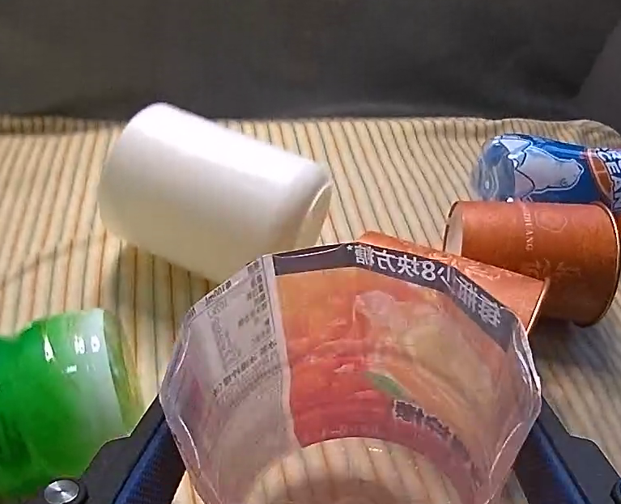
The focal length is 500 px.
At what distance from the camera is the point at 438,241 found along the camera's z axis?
292 millimetres

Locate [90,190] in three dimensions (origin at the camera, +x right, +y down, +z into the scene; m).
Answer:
(-0.134, -0.037, 0.281)

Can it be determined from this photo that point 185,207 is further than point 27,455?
Yes

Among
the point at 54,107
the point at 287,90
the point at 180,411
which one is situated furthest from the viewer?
the point at 287,90

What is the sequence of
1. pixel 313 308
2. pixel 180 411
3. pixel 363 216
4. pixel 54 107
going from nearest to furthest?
pixel 180 411, pixel 313 308, pixel 363 216, pixel 54 107

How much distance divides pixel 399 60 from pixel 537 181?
199 mm

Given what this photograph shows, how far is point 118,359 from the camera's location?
5.85 inches

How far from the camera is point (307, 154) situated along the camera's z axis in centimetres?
33.2

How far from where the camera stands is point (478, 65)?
0.430 metres

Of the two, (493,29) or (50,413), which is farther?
(493,29)

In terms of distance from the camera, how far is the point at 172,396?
9.2cm

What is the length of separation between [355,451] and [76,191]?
0.220m

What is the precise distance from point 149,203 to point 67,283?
6.9 cm

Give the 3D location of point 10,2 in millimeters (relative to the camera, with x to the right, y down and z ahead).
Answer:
(-222, -180, 282)

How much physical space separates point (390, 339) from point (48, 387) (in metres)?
0.103

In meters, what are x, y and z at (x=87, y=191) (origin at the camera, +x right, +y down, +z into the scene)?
(-0.136, -0.037, 0.279)

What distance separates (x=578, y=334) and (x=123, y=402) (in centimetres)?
23.8

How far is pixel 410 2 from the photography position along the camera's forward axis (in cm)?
37.1

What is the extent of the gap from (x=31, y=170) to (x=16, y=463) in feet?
0.700

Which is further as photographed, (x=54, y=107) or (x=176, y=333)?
(x=54, y=107)

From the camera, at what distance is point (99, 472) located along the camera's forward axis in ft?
0.267

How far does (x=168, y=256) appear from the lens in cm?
22.5

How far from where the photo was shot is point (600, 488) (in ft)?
0.225
